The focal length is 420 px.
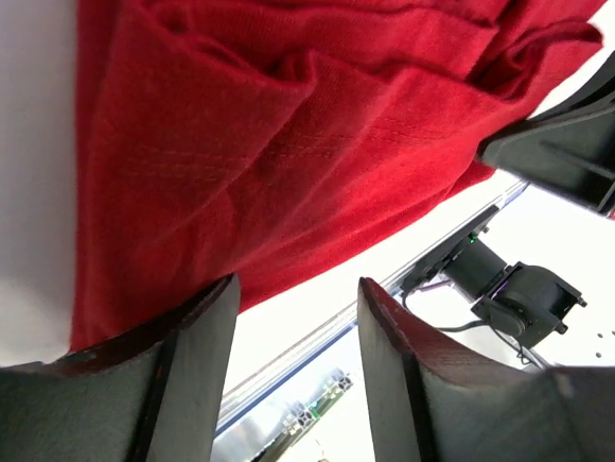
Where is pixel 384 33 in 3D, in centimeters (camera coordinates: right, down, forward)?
(2.1, -5.3, 11.1)

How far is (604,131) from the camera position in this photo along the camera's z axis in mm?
243

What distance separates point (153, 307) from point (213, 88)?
0.070 metres

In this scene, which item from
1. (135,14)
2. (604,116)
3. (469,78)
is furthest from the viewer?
(604,116)

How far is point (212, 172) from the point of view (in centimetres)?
9.9

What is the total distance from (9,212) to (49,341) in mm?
49

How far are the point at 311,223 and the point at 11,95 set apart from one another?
0.111 metres

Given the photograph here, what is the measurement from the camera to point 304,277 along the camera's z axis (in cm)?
20.1

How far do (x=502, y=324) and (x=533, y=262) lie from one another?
355mm

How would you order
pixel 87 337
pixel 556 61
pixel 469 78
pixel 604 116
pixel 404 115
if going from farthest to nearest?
pixel 604 116 → pixel 556 61 → pixel 469 78 → pixel 404 115 → pixel 87 337

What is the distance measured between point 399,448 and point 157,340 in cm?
5.2

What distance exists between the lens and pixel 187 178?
9.7cm

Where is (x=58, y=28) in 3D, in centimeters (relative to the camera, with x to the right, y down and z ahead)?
(-3.7, -3.0, 6.1)

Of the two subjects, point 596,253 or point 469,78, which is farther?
point 596,253

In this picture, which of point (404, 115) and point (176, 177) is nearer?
point (176, 177)

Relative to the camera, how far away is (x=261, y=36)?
0.289 feet

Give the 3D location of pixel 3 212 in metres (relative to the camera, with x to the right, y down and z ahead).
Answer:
(-0.055, -0.003, 0.076)

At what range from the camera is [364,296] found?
0.123 meters

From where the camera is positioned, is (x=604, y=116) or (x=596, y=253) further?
(x=596, y=253)

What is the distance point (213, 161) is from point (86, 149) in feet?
0.091

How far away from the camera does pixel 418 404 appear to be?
0.060 m

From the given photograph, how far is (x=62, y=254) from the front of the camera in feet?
0.302

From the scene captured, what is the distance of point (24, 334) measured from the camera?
0.102 m
